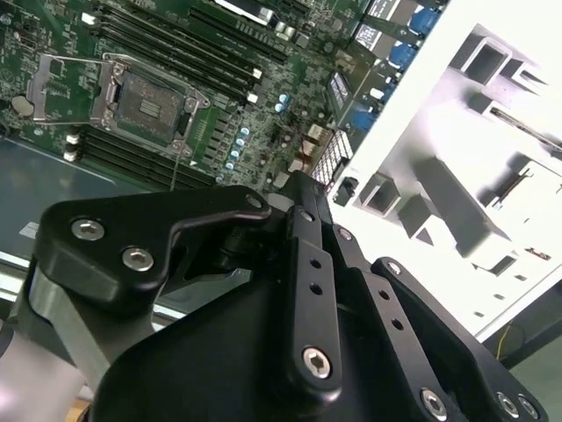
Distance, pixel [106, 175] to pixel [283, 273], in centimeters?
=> 34.7 cm.
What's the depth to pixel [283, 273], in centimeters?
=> 9.0 cm.
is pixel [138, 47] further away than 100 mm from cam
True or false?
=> True.
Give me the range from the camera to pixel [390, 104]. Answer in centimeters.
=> 17.9 cm.
